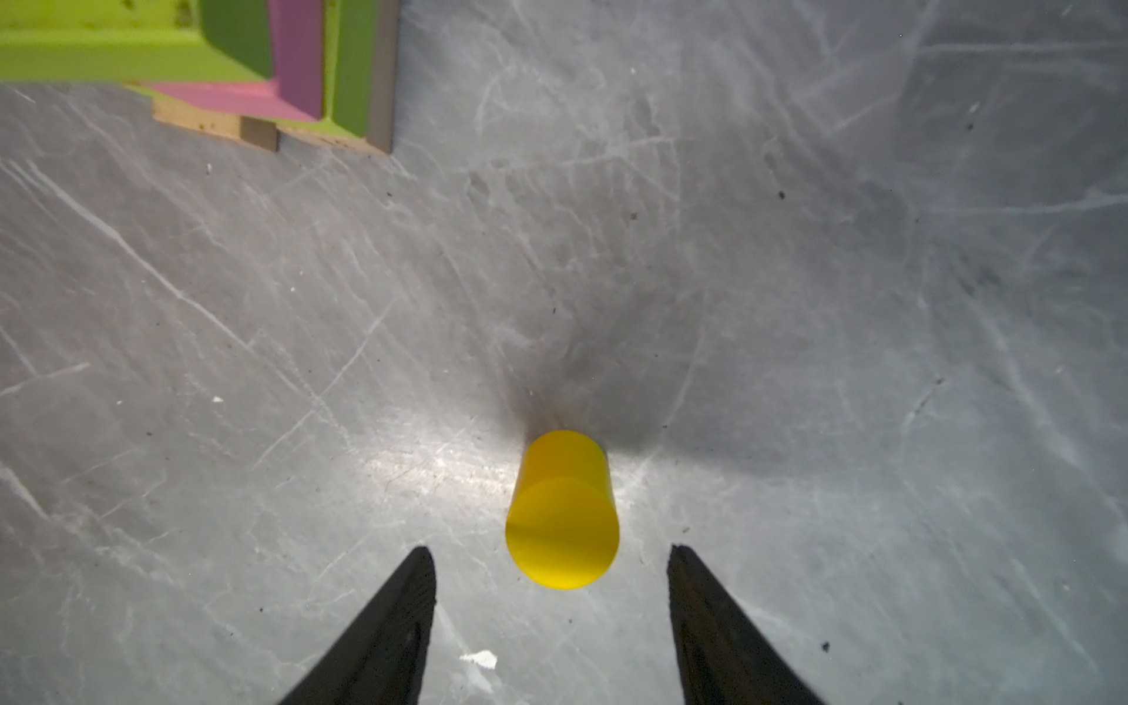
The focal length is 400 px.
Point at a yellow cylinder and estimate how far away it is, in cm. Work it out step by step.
Location: (561, 513)
Endpoints: (506, 520), (614, 501)
Span in the image = sqrt((614 - 506)^2 + (520 - 501)^2) = 110 px
Physical span ≈ 2.8 cm
Depth = focal length * physical span / span in the image = 400 * 2.8 / 110 = 10.2 cm
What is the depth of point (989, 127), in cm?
10.7
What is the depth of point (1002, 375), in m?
0.119
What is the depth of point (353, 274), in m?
0.124
